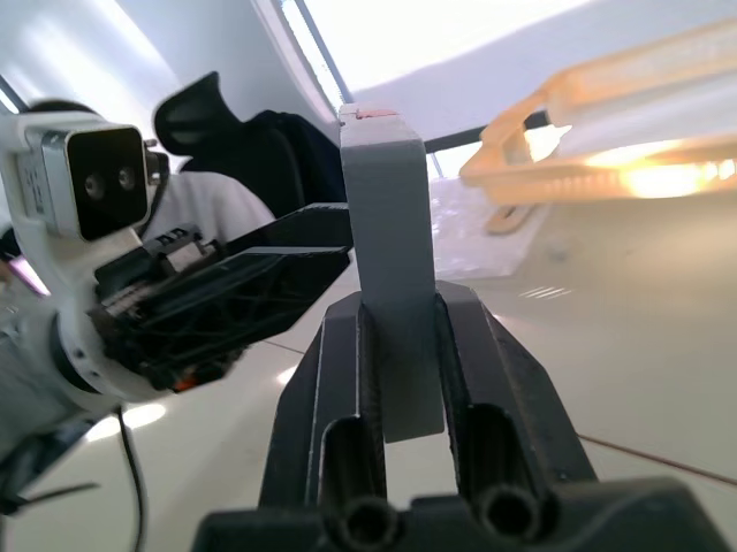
The direct distance between the spot at [99, 250] and the lid located at [392, 263] works out to 13.6 cm.
The 3D distance between the spot at [218, 317] and the spot at [359, 247] comes to 7.8 cm.
Between the spot at [46, 380] and the spot at [422, 269], the distance is 18.6 cm.
Relative to the camera, the lid located at [392, 263] sits at a depth of 8.9 cm.
